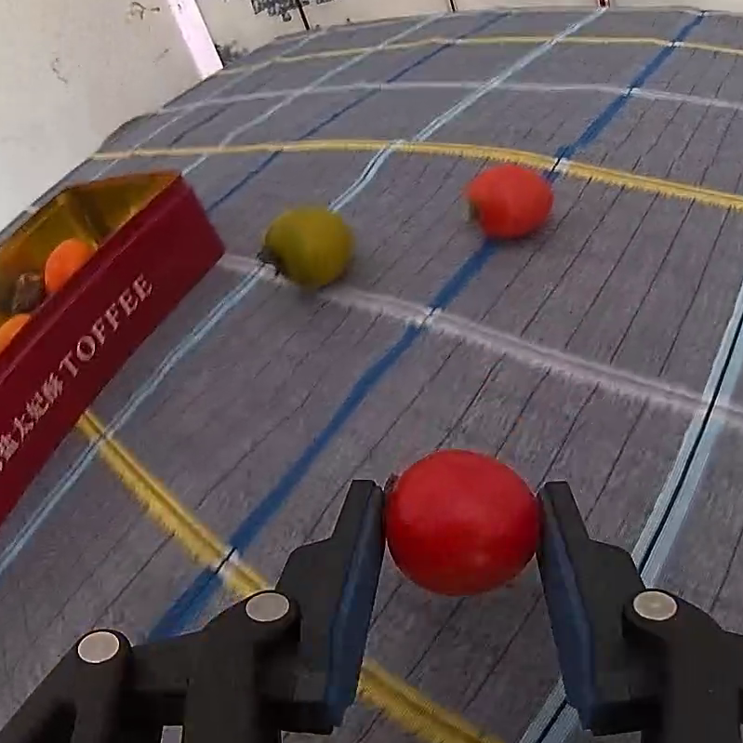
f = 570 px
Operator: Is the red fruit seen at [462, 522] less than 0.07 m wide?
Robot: yes
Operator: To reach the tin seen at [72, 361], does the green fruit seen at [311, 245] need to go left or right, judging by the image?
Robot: left
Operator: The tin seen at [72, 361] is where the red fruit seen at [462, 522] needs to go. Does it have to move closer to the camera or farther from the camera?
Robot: farther
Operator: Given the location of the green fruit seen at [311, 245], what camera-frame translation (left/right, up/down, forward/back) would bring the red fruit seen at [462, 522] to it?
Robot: 0.060 m left, then 0.076 m up, then 0.117 m forward
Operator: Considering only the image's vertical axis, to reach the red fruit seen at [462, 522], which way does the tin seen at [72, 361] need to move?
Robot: down
